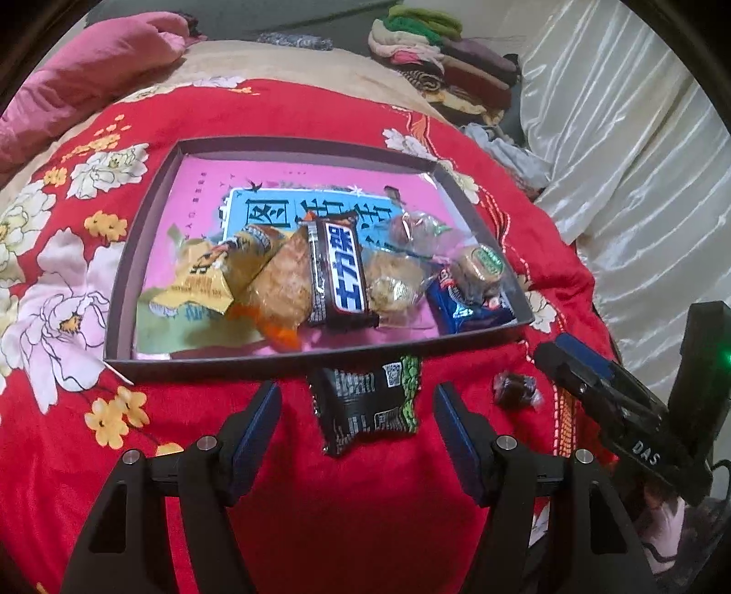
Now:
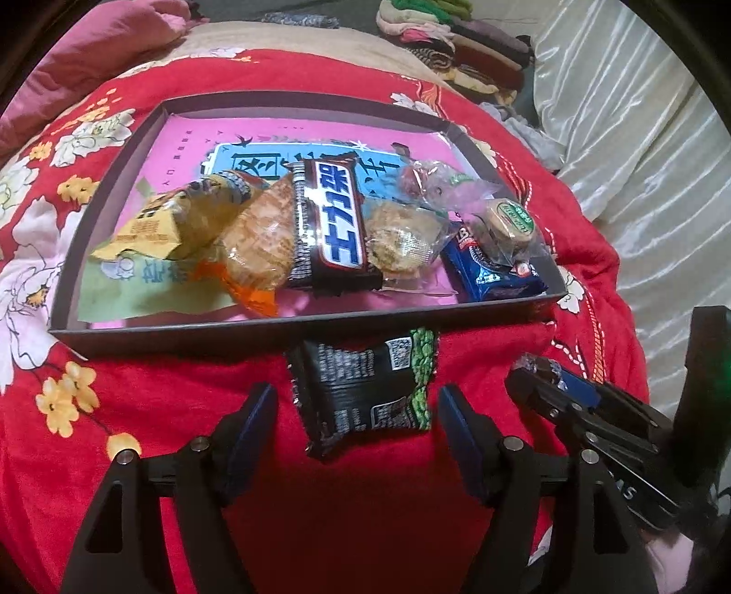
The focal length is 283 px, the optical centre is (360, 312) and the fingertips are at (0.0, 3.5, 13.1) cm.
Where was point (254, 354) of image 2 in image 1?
[281, 377]
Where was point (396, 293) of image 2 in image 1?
[389, 329]
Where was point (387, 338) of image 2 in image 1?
[384, 363]
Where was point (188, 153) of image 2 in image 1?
[205, 196]
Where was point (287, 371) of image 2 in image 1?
[309, 390]
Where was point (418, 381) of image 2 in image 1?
[407, 395]
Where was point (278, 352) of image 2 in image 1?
[301, 376]
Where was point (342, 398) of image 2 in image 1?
[353, 408]
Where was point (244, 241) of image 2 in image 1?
[272, 289]
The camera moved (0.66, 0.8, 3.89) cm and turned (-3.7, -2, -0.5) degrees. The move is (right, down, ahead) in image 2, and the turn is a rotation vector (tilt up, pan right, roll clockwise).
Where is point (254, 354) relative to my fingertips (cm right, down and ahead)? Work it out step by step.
In image 1: (281, 377)
Lens distortion: small
Corrected for the turn = (281, 377) rotated by (3.7, 2, 0.5) degrees = (292, 357)
Disparity in x = 292 - 254 = 38 px
Pixels from centre = 292 - 360 = -68 px
Depth = (focal length · move right - pixels from centre · move ahead) / disparity = (283 · 0.66 - (-68) · 3.89) / 38 = (186.78 - (-264.52)) / 38 = 451.3 / 38 = 11.9 cm
Right of the camera ≈ -4.7 cm
Down from the camera ≈ 1.8 cm
Offset = (right, down, depth) - fingertips = (-4.7, 1.8, 11.9) - (0.0, 3.5, 13.1) = (-4.7, -1.7, -1.2) cm
If I closed now, would that point be between the fingertips? no
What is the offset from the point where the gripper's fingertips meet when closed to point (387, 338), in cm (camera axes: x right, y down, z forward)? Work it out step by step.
In image 1: (384, 363)
Lens distortion: small
Corrected for the turn = (384, 363) rotated by (3.7, 2, 0.5) degrees = (393, 345)
Disparity in y = 345 - 338 = 7 px, too small to triangulate
Depth by eye ≈ 11.7 cm
Right of the camera = (x - centre x) · depth / focal length = (387 - 360) · 11.7 / 283 = 1.1 cm
Down from the camera = (y - centre y) · depth / focal length = (338 - 312) · 11.7 / 283 = 1.1 cm
Offset = (right, down, depth) - fingertips = (1.1, 1.1, 11.7) - (0.0, 3.5, 13.1) = (1.1, -2.4, -1.4) cm
If I closed now, would that point be between the fingertips? no
